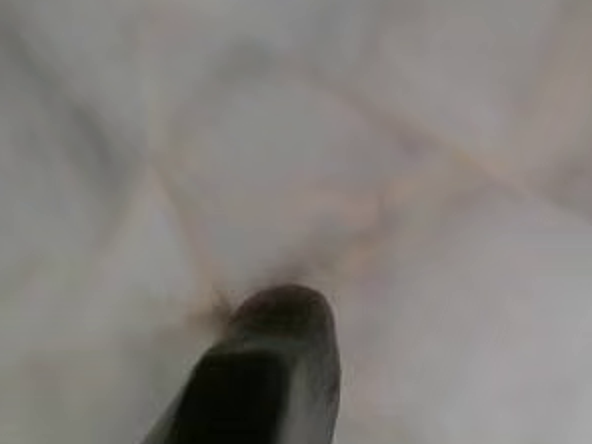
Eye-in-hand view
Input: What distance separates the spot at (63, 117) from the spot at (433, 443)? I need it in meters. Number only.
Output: 0.440
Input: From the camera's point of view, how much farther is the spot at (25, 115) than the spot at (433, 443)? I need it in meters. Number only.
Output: 0.155
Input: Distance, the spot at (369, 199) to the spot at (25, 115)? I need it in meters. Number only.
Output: 0.334
